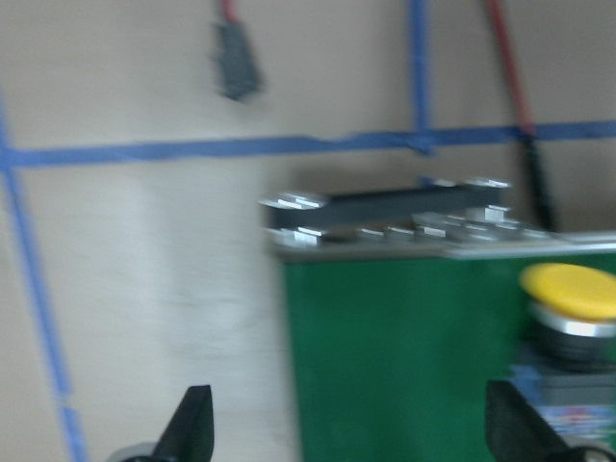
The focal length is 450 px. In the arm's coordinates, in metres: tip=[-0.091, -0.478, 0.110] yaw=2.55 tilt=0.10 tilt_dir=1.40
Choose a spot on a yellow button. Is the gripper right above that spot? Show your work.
Yellow button: at (580, 293)
Going straight down, the gripper lands at: (334, 336)
Offset right in the picture ≈ 0.112 m
Offset up in the picture ≈ 0.018 m
Picture right, in the arm's axes = (cos(yaw), sin(yaw)) = (cos(2.55), sin(2.55)) = (-0.830, 0.558)
Picture up, in the arm's axes = (-sin(yaw), cos(yaw)) = (-0.558, -0.830)
Move = offset right * picture right + offset up * picture up = 0.112 * (-0.830, 0.558) + 0.018 * (-0.558, -0.830) = (-0.103, 0.048) m
New position = tip + move = (-0.091, -0.478) + (-0.103, 0.048) = (-0.194, -0.430) m
Length of the move = sqrt((-0.103)^2 + 0.048^2) = 0.114 m
Lined up (within 0.02 m)? 0.114 >= 0.02, so no
